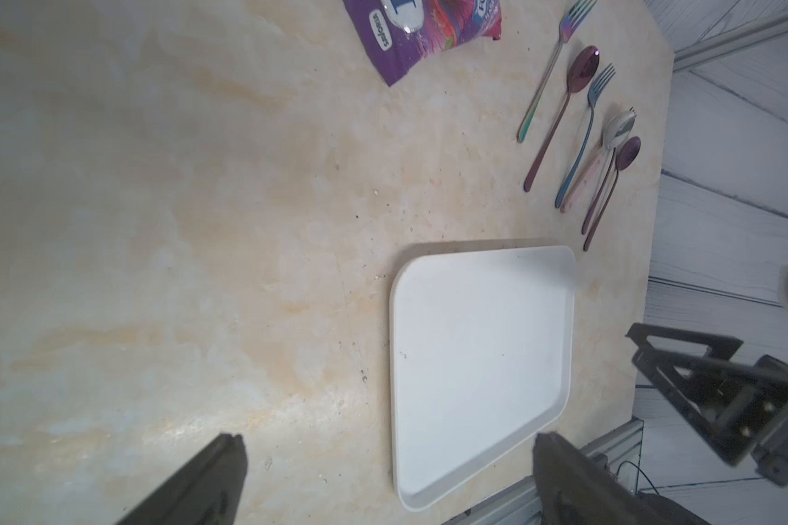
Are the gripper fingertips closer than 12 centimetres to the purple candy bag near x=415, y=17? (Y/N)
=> N
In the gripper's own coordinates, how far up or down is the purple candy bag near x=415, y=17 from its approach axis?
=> up: 13.4 centimetres
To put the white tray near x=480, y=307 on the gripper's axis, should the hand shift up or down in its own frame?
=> down
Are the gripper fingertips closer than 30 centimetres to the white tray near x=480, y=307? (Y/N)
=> Y
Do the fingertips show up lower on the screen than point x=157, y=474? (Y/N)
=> N
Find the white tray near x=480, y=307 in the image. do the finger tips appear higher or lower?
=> lower
